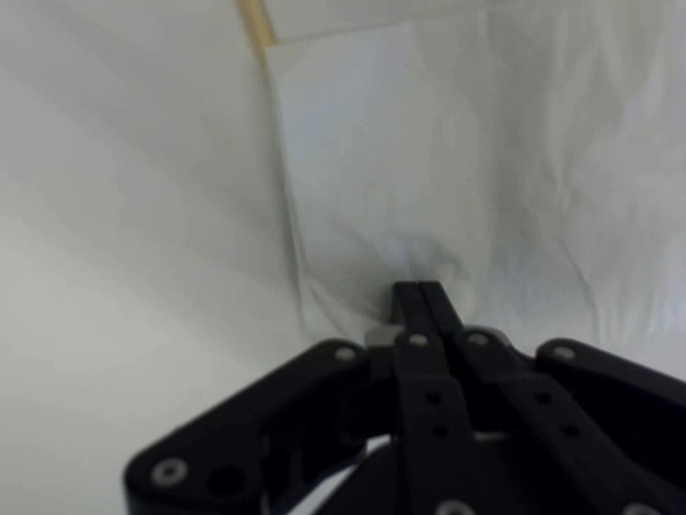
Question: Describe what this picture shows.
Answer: A black robotic gripper with closed fingers reaches over a thin, wrinkled white sheet that looks like cloth or tissue, lying on a pale surface.

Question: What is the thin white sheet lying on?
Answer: It is lying on a pale, whitish surface.

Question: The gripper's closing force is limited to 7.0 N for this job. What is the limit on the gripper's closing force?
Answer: 7.0 N

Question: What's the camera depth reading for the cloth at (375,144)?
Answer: About 6.5 inches.

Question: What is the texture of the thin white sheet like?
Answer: It is wrinkled, with soft creases and folds.

